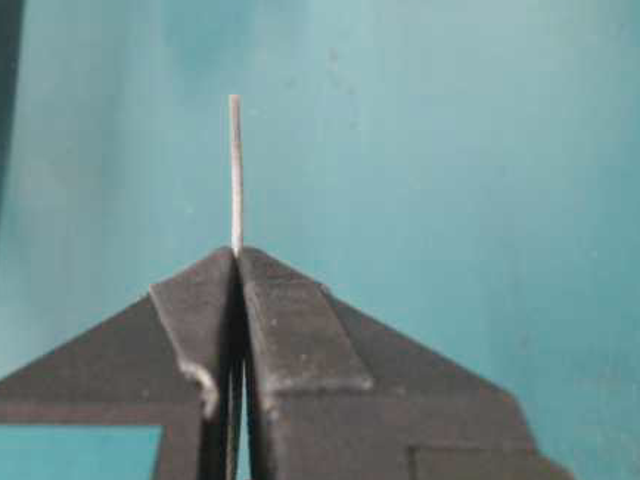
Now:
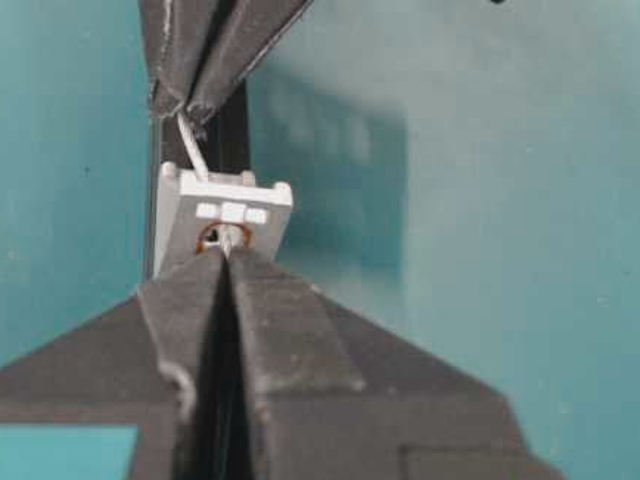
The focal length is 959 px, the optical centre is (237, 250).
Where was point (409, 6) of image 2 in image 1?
out of view
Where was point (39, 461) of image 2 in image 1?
on the gripper
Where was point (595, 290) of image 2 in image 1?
[250, 104]
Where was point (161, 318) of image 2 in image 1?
on the gripper
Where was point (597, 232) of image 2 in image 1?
[271, 49]
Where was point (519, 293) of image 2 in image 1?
[179, 113]
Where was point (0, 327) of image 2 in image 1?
out of view
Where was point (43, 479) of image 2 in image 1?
on the gripper
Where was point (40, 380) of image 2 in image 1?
on the gripper
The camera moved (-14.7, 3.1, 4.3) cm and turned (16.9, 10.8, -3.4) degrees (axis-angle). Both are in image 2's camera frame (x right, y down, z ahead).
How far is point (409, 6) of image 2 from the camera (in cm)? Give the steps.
Same point in image 1: out of view, so can't triangulate
Depth by eye ≈ 31.0 cm
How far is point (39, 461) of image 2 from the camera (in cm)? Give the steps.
Same point in image 1: it moves with the camera, so can't triangulate
Depth by eye ≈ 7.4 cm
